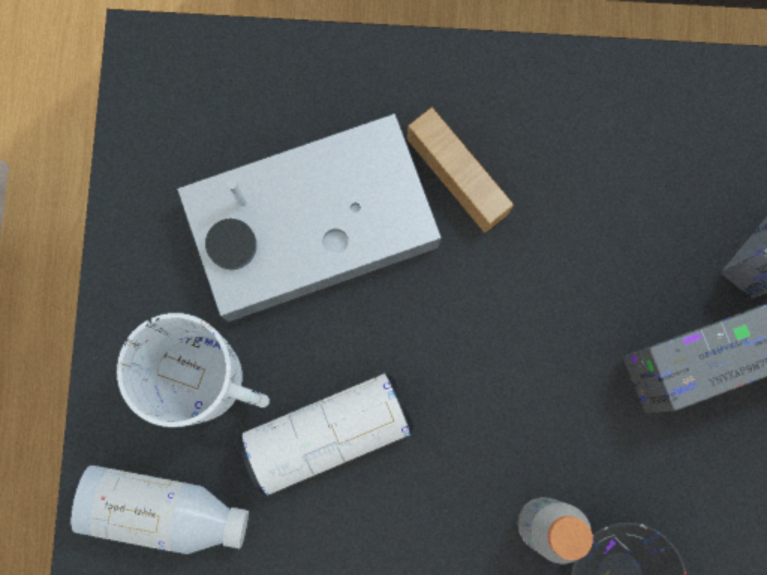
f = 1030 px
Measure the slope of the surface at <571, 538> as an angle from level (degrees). 0 deg
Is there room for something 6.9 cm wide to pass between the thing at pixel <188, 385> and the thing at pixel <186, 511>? No
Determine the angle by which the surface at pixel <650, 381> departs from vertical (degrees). 0 deg
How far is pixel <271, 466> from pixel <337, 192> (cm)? 22.7 cm
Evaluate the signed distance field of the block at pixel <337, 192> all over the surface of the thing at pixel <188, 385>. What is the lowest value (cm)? 1.3 cm
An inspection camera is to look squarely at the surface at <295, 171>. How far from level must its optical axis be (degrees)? 90 deg
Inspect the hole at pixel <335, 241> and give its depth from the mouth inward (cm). 1.1 cm
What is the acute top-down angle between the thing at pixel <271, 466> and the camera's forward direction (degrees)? 64 deg
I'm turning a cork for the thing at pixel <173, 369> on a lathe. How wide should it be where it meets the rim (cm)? 7.7 cm
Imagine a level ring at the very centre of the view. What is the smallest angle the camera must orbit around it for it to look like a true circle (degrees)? 8 deg
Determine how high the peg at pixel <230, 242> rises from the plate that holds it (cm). 1.1 cm
